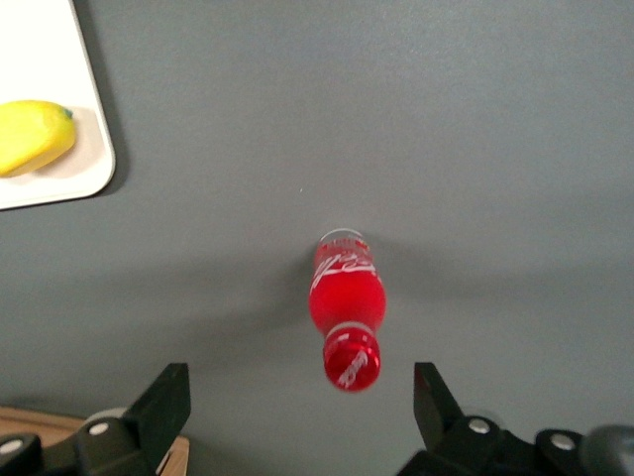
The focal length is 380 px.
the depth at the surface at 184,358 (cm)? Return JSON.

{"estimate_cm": 37.8}

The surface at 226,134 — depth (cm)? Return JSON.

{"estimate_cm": 32.6}

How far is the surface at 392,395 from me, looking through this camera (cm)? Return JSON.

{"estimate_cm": 38.9}

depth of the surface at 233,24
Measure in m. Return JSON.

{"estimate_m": 0.304}

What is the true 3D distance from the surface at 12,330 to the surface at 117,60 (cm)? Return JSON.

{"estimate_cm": 27.8}

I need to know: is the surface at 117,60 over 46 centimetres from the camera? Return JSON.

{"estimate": false}

